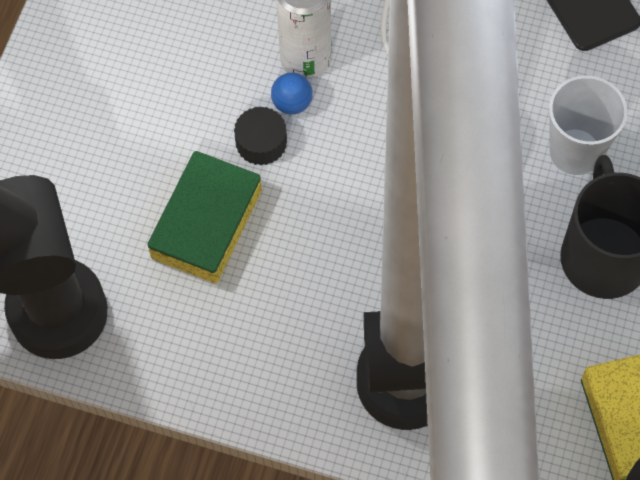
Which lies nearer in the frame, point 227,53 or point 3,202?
point 3,202

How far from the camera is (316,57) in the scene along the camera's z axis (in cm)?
161.2

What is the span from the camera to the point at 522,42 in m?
1.667

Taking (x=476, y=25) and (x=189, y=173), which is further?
(x=189, y=173)

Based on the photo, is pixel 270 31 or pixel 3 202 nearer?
pixel 3 202

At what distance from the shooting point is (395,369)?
1.400 m

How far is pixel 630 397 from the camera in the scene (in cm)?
147.6

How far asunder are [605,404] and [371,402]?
0.216 metres

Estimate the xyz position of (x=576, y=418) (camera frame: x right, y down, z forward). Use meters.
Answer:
(0.241, 0.168, 1.504)

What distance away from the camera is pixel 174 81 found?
1653 mm

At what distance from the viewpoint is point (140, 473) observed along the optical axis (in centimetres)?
237.0

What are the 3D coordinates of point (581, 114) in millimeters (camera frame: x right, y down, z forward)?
(261, -125, 1598)

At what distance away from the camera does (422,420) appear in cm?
147.5

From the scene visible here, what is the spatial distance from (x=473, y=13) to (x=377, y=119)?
826 mm

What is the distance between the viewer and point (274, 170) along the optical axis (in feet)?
5.285

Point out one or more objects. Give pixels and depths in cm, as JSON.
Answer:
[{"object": "sponge", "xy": [205, 217], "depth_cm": 155.4}, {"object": "mug", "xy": [608, 230], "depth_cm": 157.6}]

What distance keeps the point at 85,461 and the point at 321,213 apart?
3.059 feet

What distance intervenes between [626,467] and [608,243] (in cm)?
23.6
